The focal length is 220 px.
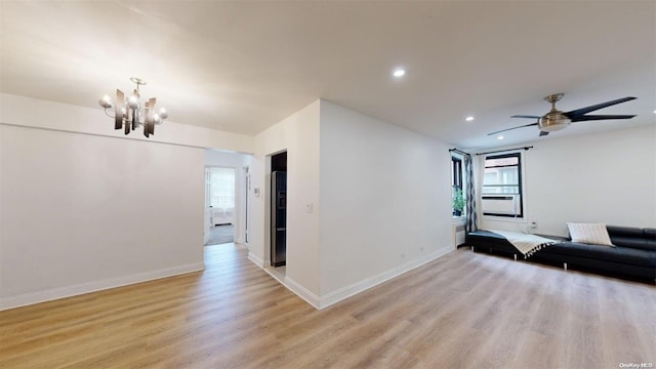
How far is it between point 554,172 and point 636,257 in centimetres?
219

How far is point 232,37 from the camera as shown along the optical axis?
5.68 ft

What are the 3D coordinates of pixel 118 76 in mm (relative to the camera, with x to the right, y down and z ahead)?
(-2235, -1153, 2318)

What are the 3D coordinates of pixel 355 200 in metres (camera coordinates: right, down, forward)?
(0.40, 0.23, 3.20)

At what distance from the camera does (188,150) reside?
13.2 ft

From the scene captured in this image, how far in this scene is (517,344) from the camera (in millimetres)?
2057

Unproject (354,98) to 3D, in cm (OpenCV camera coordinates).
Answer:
(34, -112, 284)

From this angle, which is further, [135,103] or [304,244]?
[304,244]

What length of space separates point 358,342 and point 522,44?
3.03 meters

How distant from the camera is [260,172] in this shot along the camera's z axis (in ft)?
14.4

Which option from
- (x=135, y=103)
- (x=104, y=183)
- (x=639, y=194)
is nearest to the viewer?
(x=135, y=103)

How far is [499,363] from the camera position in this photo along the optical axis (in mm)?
1839

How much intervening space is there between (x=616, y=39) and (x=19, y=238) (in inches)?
263

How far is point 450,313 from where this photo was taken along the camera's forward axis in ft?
8.51

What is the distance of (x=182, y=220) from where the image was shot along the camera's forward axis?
394cm

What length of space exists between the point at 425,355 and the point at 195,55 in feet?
11.1

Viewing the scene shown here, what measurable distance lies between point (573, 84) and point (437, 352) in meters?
3.30

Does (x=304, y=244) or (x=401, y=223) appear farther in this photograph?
(x=401, y=223)

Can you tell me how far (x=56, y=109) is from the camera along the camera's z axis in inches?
118

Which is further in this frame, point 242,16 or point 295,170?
point 295,170

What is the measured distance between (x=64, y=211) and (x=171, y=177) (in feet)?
4.37

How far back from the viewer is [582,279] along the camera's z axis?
3596mm

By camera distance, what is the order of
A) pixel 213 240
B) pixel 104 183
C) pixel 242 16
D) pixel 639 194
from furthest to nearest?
1. pixel 213 240
2. pixel 639 194
3. pixel 104 183
4. pixel 242 16
